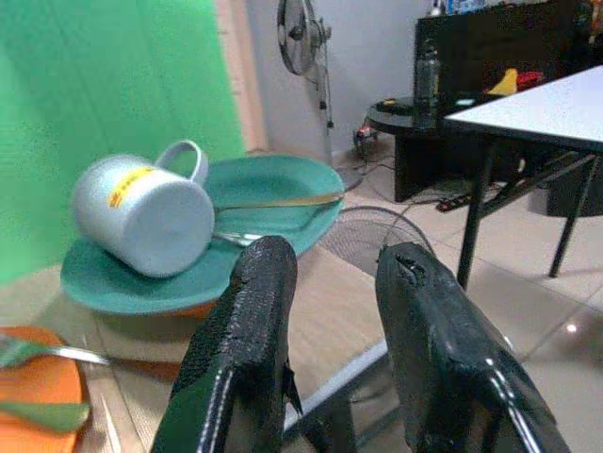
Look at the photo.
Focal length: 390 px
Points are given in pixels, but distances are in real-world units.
As the crow flies, the point at (204, 267) to the point at (53, 291) is 20.3 cm.
Relative to the camera, the point at (53, 291) sits at a depth of 37.3 cm.
The point at (471, 216) has a depth from the camera of 84.8 cm.
